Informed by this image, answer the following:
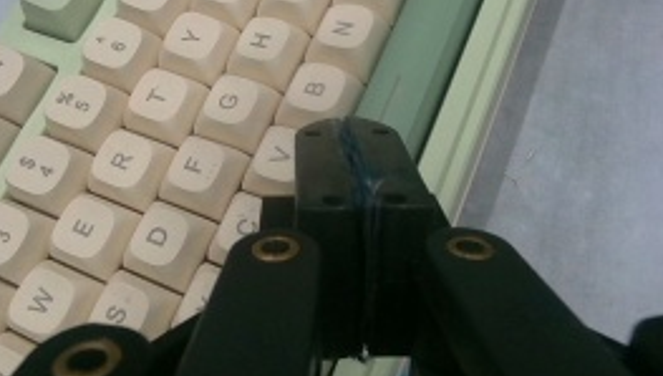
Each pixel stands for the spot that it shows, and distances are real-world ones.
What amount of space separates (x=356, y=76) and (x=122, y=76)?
61 millimetres

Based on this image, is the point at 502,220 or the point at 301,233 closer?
the point at 301,233

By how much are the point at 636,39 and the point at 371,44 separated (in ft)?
0.259

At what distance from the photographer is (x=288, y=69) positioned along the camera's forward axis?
0.141 meters

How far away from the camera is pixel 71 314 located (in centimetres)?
12.0

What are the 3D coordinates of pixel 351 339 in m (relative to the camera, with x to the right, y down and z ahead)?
(0.003, 0.025, 0.090)

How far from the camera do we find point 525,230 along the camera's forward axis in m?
0.142

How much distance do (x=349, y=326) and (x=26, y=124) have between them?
109 mm

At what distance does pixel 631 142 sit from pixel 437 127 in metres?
0.055

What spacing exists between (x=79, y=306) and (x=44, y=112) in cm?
5.1

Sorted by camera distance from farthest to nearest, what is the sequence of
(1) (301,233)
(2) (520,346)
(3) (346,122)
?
(3) (346,122)
(1) (301,233)
(2) (520,346)

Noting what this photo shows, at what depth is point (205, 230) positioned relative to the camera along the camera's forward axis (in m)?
0.126

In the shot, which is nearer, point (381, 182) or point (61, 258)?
point (381, 182)

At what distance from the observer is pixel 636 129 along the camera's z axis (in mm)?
147

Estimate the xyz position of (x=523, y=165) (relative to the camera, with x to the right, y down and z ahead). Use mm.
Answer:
(51, -6, 149)

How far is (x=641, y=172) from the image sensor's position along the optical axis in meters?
0.143

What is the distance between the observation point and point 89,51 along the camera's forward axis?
14.2cm

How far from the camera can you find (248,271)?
0.074 metres

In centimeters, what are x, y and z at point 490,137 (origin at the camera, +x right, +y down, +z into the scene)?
(4.4, -1.4, 15.3)

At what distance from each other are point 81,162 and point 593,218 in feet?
0.425

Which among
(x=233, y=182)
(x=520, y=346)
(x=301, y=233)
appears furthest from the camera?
(x=233, y=182)

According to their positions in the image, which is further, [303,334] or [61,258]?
[61,258]

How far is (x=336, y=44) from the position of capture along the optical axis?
0.137 meters
